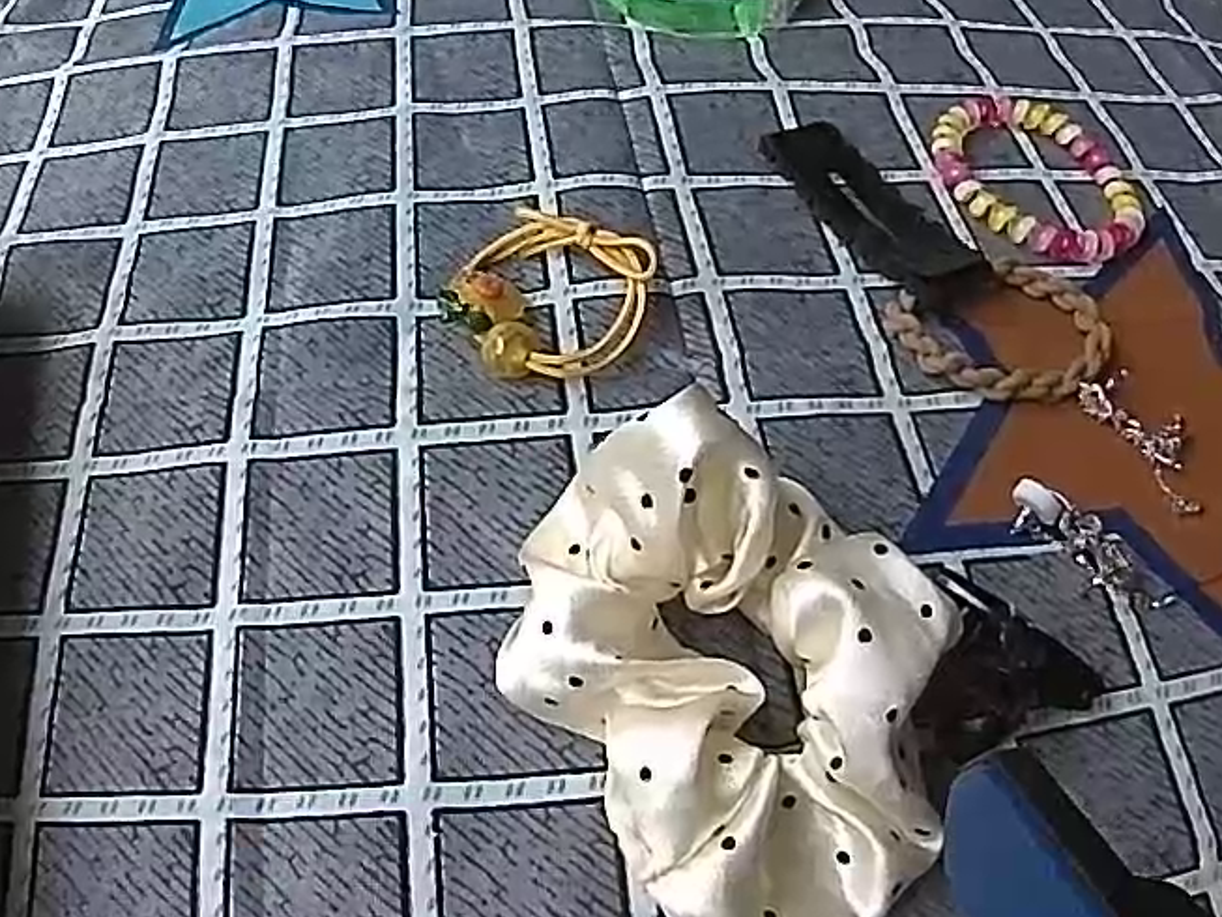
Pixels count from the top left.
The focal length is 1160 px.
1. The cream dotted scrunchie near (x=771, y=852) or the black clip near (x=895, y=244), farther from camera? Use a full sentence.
Checking the cream dotted scrunchie near (x=771, y=852) against the black clip near (x=895, y=244), the farther from the camera turns out to be the black clip.
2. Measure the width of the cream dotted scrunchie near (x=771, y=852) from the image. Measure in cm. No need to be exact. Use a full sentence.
The cream dotted scrunchie near (x=771, y=852) has a width of 7 centimeters.
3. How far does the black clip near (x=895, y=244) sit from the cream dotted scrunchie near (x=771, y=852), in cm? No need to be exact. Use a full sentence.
Measured in 3D, the distance from the cream dotted scrunchie near (x=771, y=852) to the black clip near (x=895, y=244) is 18 centimeters.
